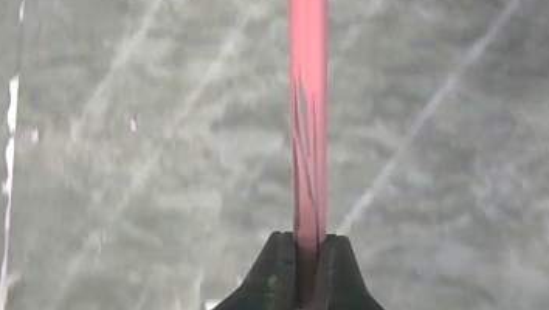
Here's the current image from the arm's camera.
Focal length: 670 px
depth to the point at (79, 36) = 24 cm
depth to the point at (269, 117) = 25 cm
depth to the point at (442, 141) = 25 cm
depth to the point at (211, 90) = 25 cm
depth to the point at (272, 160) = 26 cm
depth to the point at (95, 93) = 25 cm
